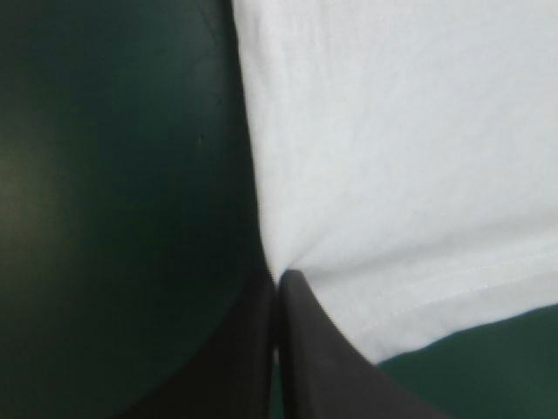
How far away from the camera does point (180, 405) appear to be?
61 mm

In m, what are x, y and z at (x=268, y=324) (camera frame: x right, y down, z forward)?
(-0.001, 0.029, 0.092)

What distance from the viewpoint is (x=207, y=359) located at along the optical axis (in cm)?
7.5

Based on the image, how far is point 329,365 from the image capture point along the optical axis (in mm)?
73

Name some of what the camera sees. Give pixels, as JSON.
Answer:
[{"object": "T-shirt", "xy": [391, 156]}]

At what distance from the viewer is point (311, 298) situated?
0.099 metres

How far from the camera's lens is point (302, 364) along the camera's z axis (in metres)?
0.073

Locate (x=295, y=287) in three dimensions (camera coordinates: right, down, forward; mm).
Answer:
(5, 24, 103)

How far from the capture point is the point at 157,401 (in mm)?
62

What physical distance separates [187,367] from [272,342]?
0.097ft

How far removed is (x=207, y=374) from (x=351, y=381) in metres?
0.023

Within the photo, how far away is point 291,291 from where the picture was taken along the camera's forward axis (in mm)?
101

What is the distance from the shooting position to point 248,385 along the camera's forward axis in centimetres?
6.7
